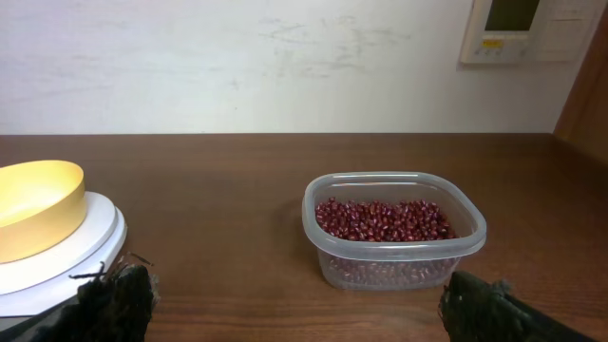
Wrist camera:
**Question:** How do I reposition the tool tip sideways and up or down so it's aimed at the white scale @ column 39, row 285 (centimeters)? Answer in a sentence.
**Answer:** Before approaching the white scale @ column 39, row 285, the arm must first move 22.8 centimeters left and 12.9 centimeters down.

**Question:** What lateral offset do the fingertips have to make up to be aligned with the bowl @ column 362, row 265 (centimeters)? Answer in a sentence.
**Answer:** For the fingers to line up with the bowl @ column 362, row 265, the hand should shift 5.2 centimeters right.

**Question:** How far away does the bright-yellow scoop sit from the point where this was shot (centimeters)? Use a full sentence.
**Answer:** The distance between the camera and the bright-yellow scoop comes out to 25.8 centimeters.

**Question:** If the end effector travels 22 centimeters straight along where it's pointed, does it stop short of the bowl @ column 362, row 265? Answer yes or no.
**Answer:** No.

